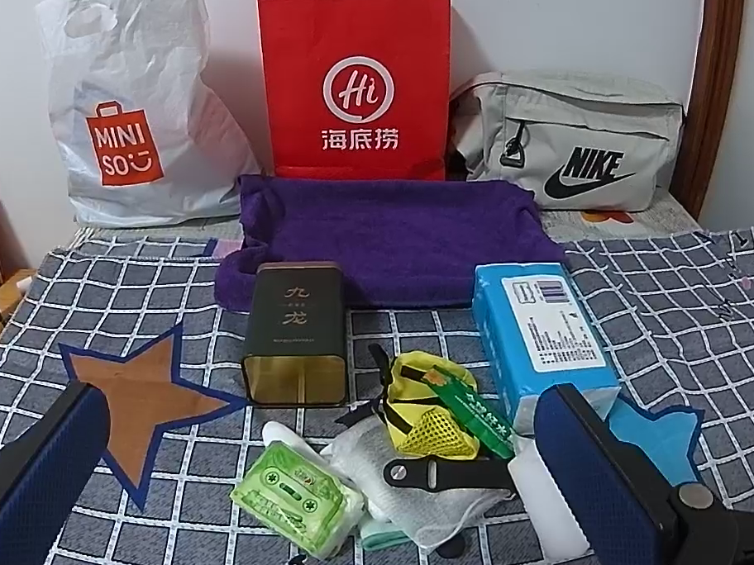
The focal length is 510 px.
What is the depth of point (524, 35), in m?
0.67
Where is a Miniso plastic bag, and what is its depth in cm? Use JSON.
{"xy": [134, 106], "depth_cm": 51.6}
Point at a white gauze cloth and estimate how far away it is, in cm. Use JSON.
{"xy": [427, 515], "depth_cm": 29.1}
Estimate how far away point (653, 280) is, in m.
0.52
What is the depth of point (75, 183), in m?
0.60
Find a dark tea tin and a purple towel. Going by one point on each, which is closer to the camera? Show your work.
Dark tea tin: at (295, 329), depth ≈ 38.9 cm
Purple towel: at (398, 238), depth ≈ 59.7 cm
Comparison: 38.9 < 59.7
Closer to the camera: dark tea tin
